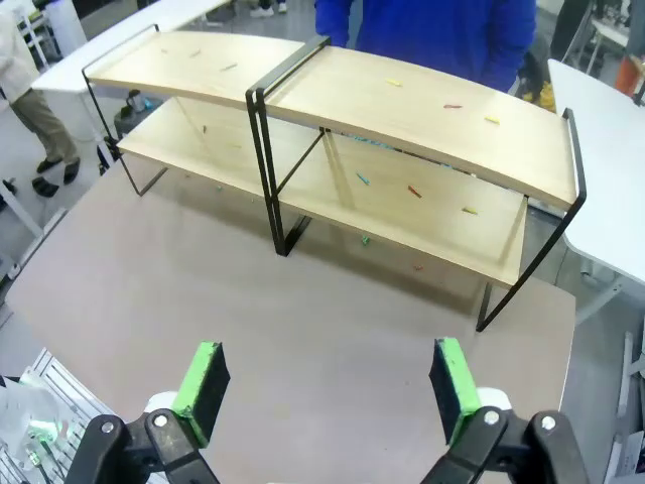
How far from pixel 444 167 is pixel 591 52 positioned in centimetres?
282.1

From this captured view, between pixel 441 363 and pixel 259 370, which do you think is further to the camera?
pixel 259 370

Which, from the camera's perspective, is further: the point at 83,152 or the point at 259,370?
the point at 83,152

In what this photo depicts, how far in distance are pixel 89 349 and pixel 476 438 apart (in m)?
0.73

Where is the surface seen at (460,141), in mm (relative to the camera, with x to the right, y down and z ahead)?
(159, -125, 391)

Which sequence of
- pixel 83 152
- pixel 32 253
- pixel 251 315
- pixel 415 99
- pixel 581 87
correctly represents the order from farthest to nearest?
pixel 83 152 > pixel 32 253 > pixel 581 87 > pixel 251 315 > pixel 415 99

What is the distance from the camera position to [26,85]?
131.6 centimetres

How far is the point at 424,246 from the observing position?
52.7 centimetres

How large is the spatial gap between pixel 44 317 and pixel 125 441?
2.605 ft

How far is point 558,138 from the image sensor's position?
1.338 feet

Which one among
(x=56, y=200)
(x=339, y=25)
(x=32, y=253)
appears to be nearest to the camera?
(x=339, y=25)

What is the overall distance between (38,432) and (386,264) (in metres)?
0.85

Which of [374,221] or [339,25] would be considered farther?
[339,25]

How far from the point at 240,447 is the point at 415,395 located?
297mm

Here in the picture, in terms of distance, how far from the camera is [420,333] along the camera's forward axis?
61.9cm

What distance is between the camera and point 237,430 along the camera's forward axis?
0.53 metres

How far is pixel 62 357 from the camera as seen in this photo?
58.3 centimetres

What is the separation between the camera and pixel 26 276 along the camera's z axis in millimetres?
688

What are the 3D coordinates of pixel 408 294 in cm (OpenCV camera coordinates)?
(15.8, 8.5, 66.1)

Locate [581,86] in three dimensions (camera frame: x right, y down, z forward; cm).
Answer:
(104.8, -66.2, 111.4)

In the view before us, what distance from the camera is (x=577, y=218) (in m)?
0.72

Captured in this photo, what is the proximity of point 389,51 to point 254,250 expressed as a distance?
587 millimetres

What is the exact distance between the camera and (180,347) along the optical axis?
60.7cm
